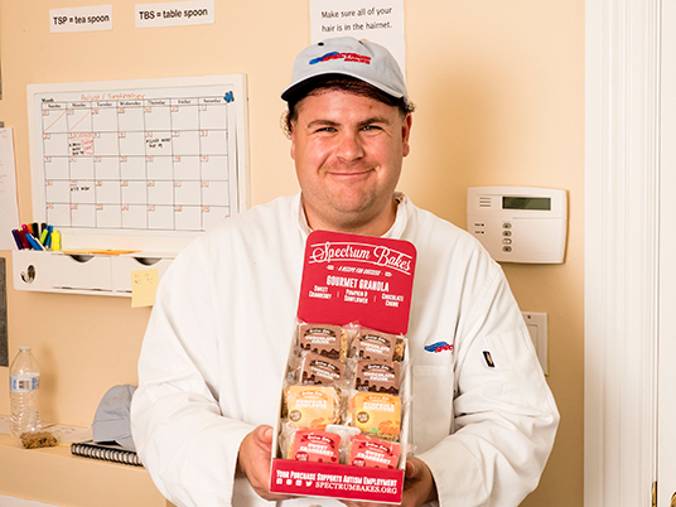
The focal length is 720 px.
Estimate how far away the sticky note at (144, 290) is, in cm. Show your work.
Edges: (145, 269), (144, 307)
Actual size parallel to the image plane ≈ 10.0 cm
Apparent size = √((145 − 144)² + (307 − 269)²) = 38 px
Distance = focal length × actual size / apparent size = 720 × 10.0 / 38 = 189.5 cm
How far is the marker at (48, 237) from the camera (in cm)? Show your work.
Edges: (49, 225), (46, 247)
Actual size parallel to the image plane ≈ 6.5 cm
Apparent size = √((49 − 46)² + (247 − 225)²) = 22 px
Distance = focal length × actual size / apparent size = 720 × 6.5 / 22 = 212.7 cm
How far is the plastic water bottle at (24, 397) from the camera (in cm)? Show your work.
Edges: (23, 345), (25, 432)
Actual size parallel to the image plane ≈ 25.4 cm
Apparent size = √((25 − 23)² + (432 − 345)²) = 87 px
Distance = focal length × actual size / apparent size = 720 × 25.4 / 87 = 210.2 cm
